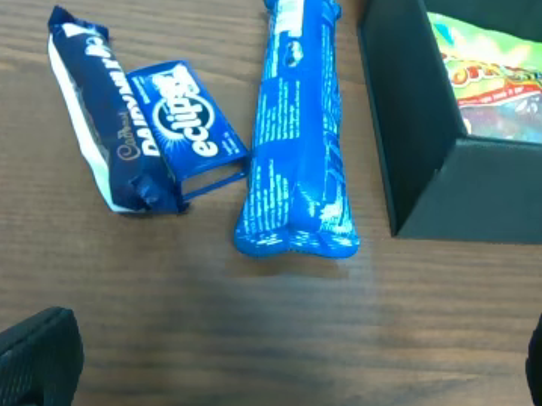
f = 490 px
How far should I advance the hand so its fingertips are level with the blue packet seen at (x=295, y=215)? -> 11.7 centimetres
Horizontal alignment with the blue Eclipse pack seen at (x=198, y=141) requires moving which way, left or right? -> left
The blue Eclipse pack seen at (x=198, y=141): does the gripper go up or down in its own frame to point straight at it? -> down
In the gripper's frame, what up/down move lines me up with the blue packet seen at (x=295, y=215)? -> down 4.6 centimetres
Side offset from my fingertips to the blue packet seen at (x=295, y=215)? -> left 0.2 centimetres
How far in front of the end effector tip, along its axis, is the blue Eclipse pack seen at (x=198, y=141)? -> 15.4 centimetres
